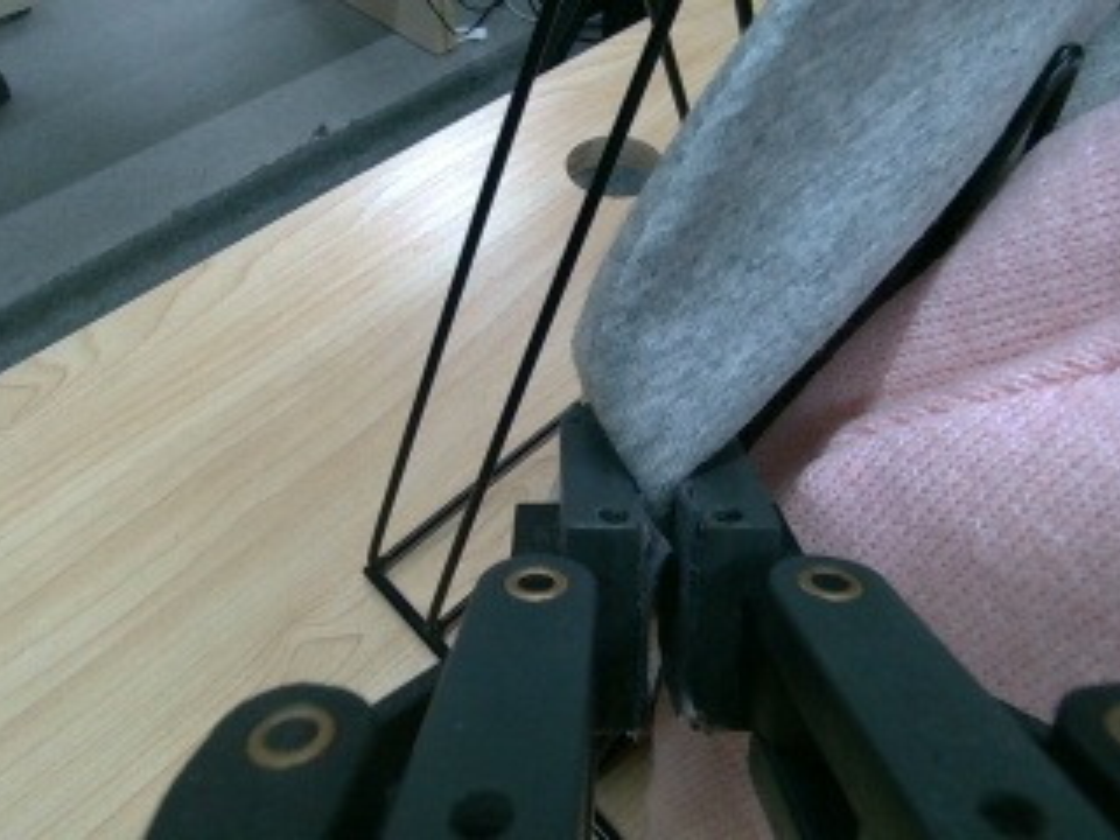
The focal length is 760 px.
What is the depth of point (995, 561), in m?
0.091
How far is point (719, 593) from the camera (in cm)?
8.1
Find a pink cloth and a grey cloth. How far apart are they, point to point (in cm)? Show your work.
Pink cloth: at (1037, 446), depth ≈ 9.0 cm
Grey cloth: at (855, 110), depth ≈ 8.7 cm
Gap across the image ≈ 4.5 cm
Depth gap = 9.0 - 8.7 = 0.3 cm
Distance = √(gap across the image² + depth gap²) = √(4.5² + 0.3²) = 4.5 cm
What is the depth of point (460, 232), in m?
0.346
